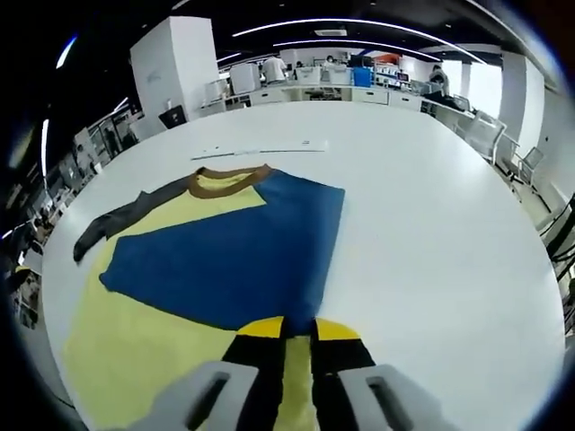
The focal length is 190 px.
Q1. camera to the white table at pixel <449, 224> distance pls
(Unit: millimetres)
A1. 163 mm

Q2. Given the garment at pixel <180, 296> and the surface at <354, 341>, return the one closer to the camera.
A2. The surface at <354, 341>

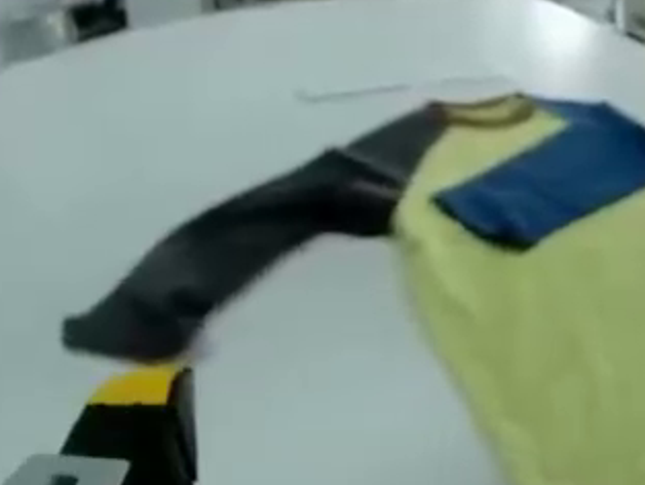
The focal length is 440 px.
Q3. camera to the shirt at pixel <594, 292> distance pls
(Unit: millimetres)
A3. 257 mm

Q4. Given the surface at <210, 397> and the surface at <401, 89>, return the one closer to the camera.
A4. The surface at <210, 397>

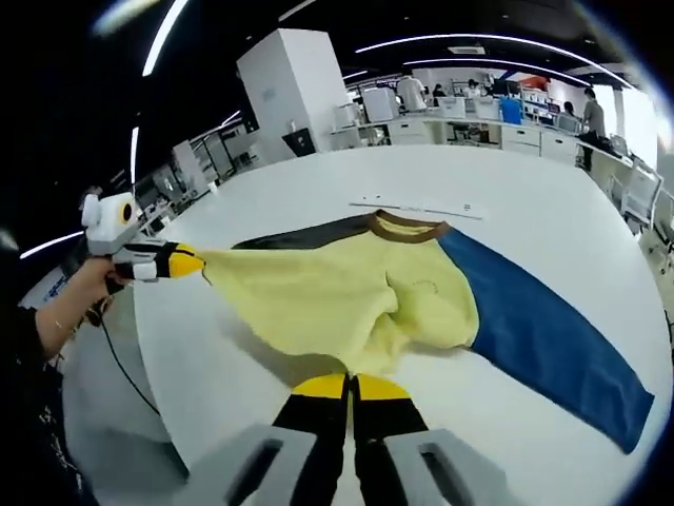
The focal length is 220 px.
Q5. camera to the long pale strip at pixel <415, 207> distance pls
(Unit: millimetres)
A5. 420 mm

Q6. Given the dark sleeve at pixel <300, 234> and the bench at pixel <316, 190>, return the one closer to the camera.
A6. The dark sleeve

